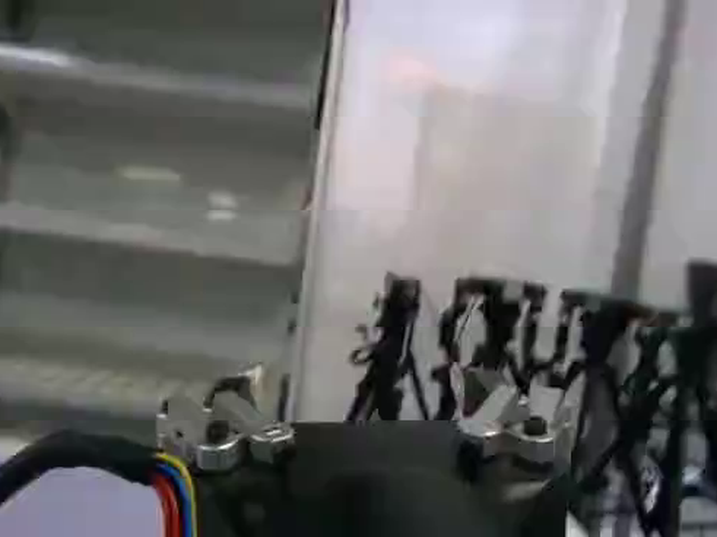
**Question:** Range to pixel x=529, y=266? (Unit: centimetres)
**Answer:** 117.0

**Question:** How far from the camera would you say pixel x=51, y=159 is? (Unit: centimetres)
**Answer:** 108.3

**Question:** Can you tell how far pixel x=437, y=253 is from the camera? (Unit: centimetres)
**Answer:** 113.2

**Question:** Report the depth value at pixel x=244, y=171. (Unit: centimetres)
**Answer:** 111.2

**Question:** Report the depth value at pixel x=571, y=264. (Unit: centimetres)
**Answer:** 118.7

